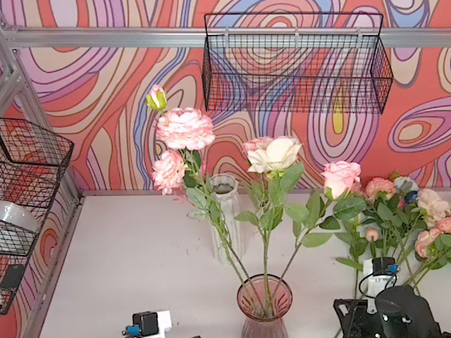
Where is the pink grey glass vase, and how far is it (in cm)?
(264, 300), 80.8 cm
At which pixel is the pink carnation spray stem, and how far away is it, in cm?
(180, 132), 57.9 cm
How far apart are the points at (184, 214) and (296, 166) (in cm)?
19.4
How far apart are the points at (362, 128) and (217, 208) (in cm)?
60.0
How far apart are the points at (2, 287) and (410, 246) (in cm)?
89.3
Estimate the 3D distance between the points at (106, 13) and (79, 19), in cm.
6.1
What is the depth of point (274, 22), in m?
0.93
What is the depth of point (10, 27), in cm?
89.6
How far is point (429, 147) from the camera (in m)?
1.18
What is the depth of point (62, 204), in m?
1.22
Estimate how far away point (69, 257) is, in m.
1.09
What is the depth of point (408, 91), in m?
1.06
